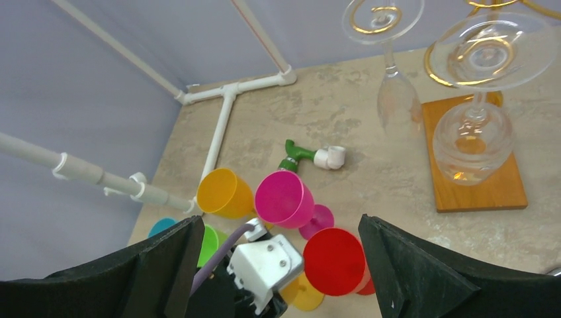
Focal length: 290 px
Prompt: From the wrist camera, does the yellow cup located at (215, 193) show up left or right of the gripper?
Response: left

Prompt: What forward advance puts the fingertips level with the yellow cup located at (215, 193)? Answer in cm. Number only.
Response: 24.5

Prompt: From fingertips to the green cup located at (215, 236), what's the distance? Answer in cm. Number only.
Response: 35.4

